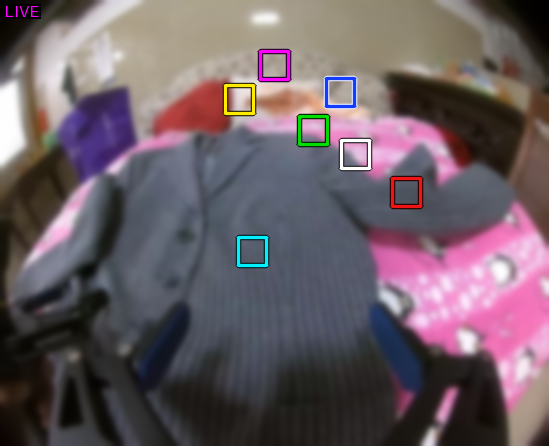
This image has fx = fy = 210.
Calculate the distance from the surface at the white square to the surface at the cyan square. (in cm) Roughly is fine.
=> ~26 cm.
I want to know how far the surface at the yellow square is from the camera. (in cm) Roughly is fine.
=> ~74 cm.
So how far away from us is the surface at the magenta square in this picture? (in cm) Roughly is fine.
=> ~74 cm.
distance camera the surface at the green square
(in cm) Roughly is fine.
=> ~41 cm.
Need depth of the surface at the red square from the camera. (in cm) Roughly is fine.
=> ~19 cm.
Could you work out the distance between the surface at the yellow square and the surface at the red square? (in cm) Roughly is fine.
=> ~83 cm.
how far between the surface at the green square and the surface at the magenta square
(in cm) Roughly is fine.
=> ~68 cm.
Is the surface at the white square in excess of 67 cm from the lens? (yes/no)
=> No.
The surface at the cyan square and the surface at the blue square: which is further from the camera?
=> The surface at the blue square.
